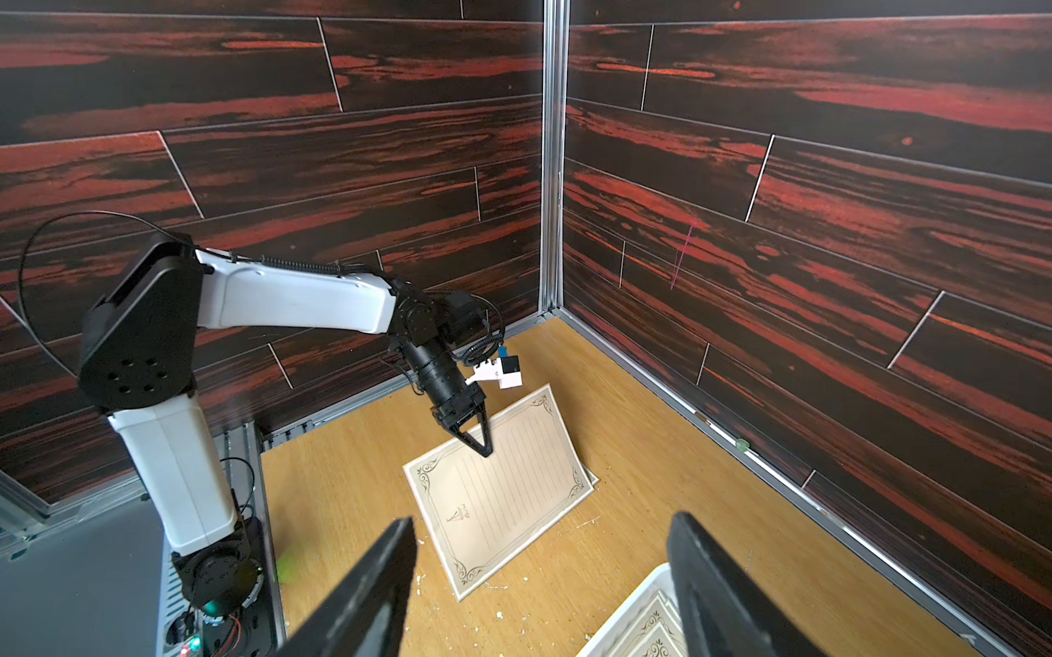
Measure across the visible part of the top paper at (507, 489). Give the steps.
Physical size ≈ 25.3 cm
Edge pixels: (430, 534), (575, 451)
Size in pixels = sqrt((575 - 430)^2 + (534 - 451)^2) = 167 px
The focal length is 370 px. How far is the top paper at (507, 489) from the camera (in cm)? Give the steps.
Depth = focal length * physical size / size in pixels = 370 * 25.3 / 167 = 56.1 cm
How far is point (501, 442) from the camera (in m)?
0.573
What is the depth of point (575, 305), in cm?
98.5
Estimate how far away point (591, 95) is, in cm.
71.0
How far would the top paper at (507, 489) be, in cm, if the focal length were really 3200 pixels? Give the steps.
Depth = focal length * physical size / size in pixels = 3200 * 25.3 / 167 = 484.8 cm
